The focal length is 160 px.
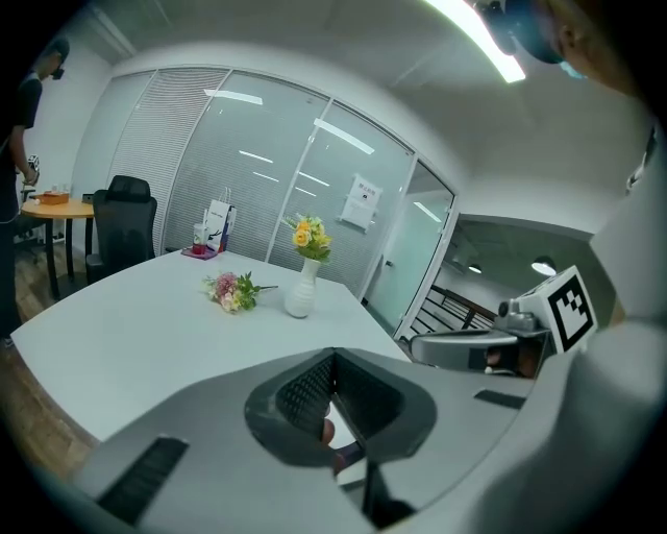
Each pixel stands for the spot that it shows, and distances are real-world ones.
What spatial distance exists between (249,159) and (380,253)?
1522 mm

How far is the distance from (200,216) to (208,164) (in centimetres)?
45.6

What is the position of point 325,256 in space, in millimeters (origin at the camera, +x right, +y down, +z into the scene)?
(-21, -39, 506)

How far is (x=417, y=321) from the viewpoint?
204.6cm

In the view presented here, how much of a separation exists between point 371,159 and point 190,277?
1.654 metres

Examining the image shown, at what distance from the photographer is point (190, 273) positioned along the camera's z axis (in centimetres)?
45.7

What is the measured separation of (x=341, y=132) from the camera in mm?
1182

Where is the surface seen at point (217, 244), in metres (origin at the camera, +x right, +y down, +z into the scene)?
(-0.619, -0.127, 0.731)

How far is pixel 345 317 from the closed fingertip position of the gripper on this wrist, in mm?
535

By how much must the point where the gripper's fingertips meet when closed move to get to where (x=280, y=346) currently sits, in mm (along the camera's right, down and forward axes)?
(-133, 138, 238)

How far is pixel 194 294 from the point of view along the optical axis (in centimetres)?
37.2

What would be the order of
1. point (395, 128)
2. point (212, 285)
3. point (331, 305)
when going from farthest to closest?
point (395, 128), point (331, 305), point (212, 285)

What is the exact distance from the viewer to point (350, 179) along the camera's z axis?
4.372 ft

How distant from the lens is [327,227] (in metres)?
1.408

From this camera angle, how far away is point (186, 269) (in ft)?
1.530

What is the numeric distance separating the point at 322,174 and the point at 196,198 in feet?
3.683

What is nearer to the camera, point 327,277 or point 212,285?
point 212,285

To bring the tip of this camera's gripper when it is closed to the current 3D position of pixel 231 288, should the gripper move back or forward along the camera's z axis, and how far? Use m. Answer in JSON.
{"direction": "forward", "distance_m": 0.284}

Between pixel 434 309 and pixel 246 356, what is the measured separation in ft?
7.801

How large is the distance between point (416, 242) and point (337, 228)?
4.324 feet

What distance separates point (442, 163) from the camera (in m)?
1.519

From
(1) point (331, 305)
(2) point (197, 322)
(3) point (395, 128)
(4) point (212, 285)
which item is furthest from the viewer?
(3) point (395, 128)

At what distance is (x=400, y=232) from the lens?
7.705 ft

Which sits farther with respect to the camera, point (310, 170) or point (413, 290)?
point (413, 290)

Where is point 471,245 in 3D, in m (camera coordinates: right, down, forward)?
(3.455, -0.561, 3.125)

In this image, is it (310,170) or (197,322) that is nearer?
(197,322)

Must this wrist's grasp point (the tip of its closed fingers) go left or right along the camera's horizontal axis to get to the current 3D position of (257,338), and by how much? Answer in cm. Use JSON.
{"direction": "left", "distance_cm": 18.8}
